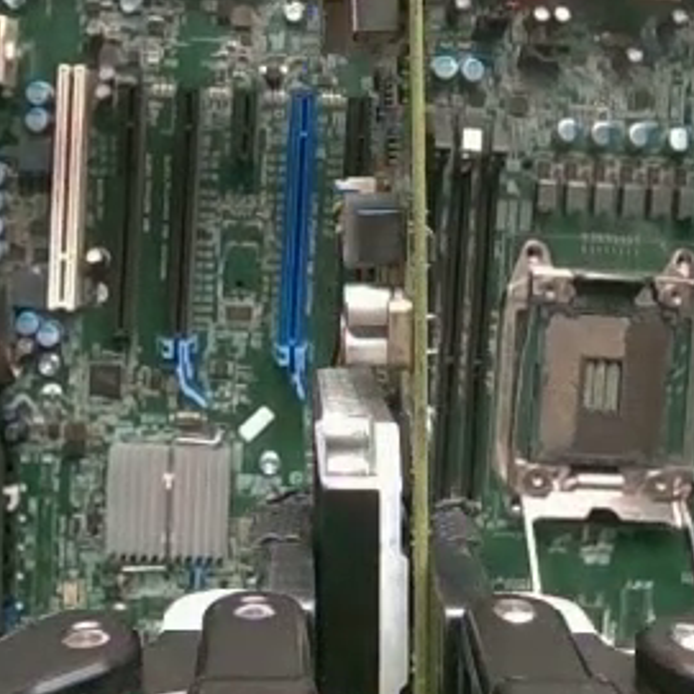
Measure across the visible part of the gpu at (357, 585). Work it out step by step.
True size ≈ 1.2 cm
Edges: (316, 585), (405, 585)
Apparent size = 405 - 316 = 89 px
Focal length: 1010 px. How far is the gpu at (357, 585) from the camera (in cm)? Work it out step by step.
Depth = focal length · true size / apparent size = 1010 · 1.2 / 89 = 13.6 cm
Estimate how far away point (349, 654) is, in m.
0.123
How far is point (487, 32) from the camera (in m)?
0.363
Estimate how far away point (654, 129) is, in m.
0.370
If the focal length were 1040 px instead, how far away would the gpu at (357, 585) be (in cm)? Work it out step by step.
Depth = focal length · true size / apparent size = 1040 · 1.2 / 89 = 14.0 cm
